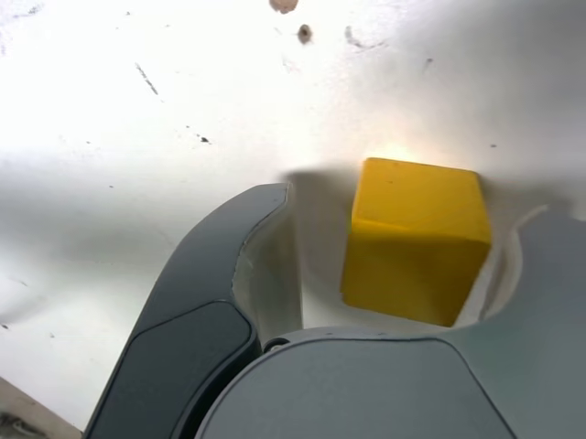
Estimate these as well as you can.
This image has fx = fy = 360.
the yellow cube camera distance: 4 inches
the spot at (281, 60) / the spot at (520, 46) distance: 3 inches
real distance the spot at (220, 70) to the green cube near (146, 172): green cube not found
